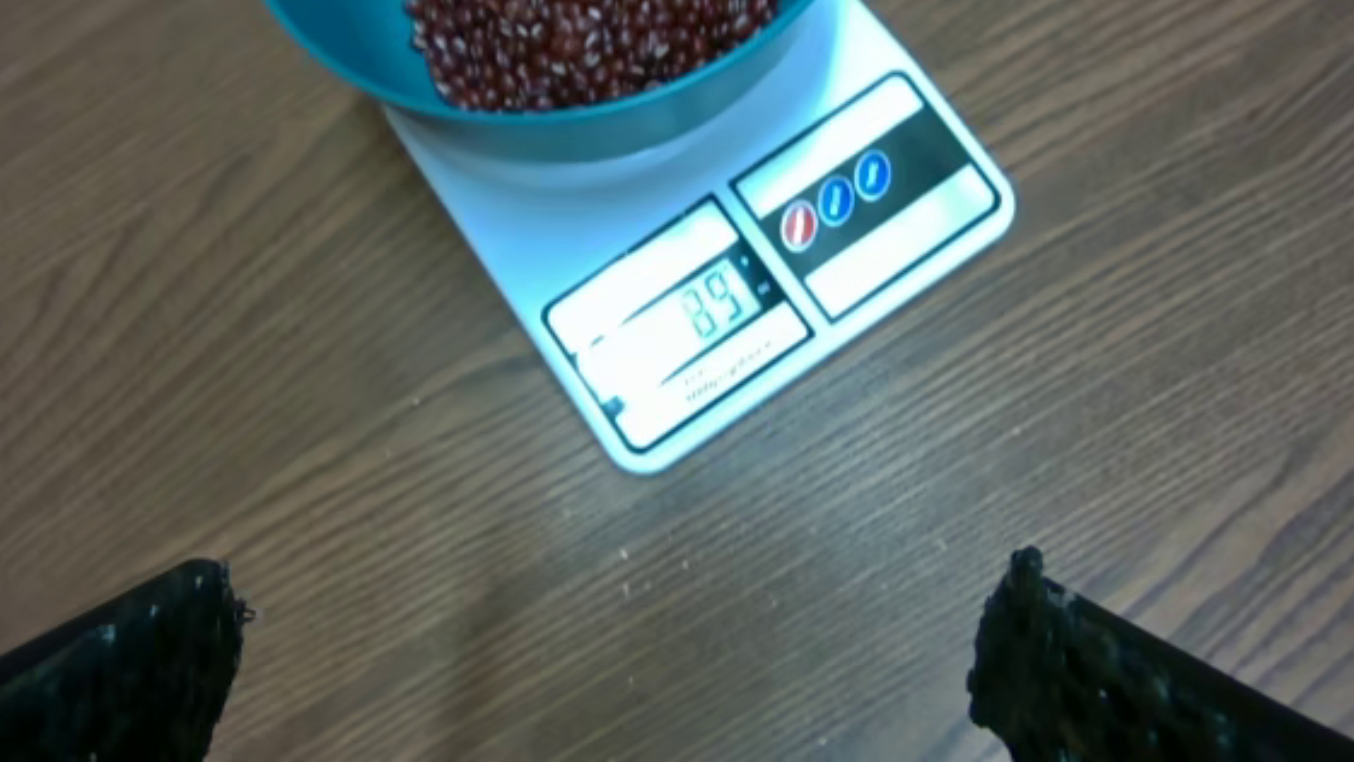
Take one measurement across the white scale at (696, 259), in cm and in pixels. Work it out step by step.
Actual span ~ 15.1 cm
Edges: (510, 303), (900, 43)
Span in the image = sqrt((900 - 510)**2 + (303 - 43)**2) = 469 px
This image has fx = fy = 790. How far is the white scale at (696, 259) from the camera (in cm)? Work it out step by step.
Depth = focal length * actual span / span in the image = 790 * 15.1 / 469 = 25.4 cm
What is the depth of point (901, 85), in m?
0.250
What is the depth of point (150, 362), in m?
0.286
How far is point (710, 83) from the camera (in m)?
0.177
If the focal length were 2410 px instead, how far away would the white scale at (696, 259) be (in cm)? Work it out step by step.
Depth = focal length * actual span / span in the image = 2410 * 15.1 / 469 = 77.6 cm
